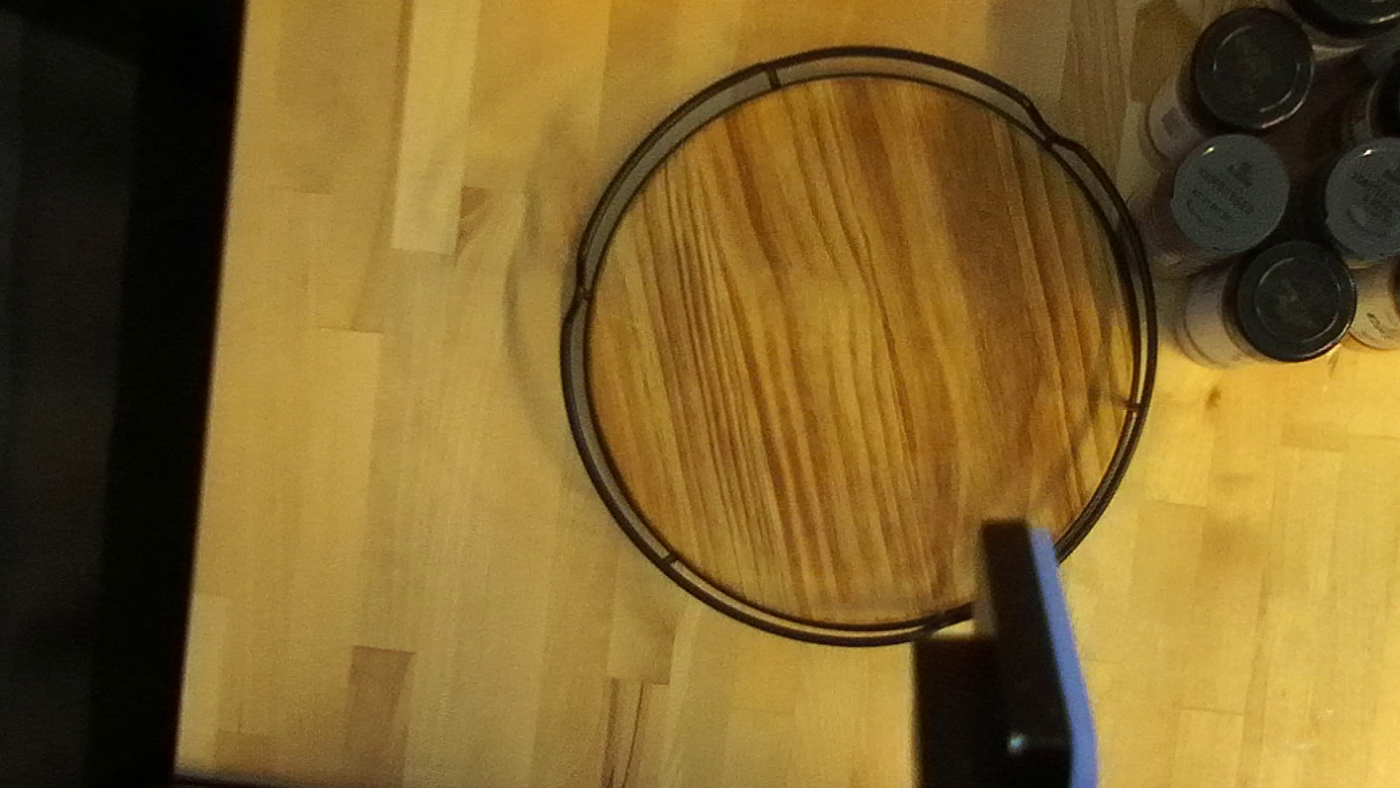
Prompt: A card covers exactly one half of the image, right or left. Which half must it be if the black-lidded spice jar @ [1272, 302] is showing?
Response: left

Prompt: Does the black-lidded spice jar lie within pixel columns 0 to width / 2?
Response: no

